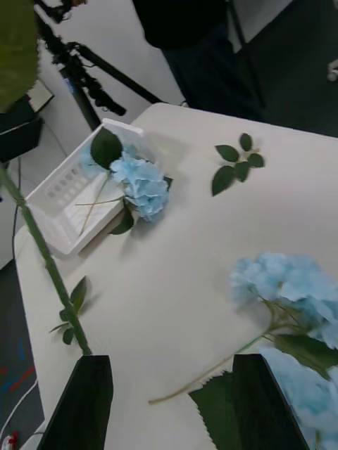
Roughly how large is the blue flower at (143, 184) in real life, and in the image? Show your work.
True size ≈ 15.8 cm
Edges: (122, 156), (162, 209)
Size in pixels = √((162 − 122)² + (209 − 156)²) = 66 px
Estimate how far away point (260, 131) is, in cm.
62.3
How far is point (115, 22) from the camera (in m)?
1.98
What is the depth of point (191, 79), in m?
1.05
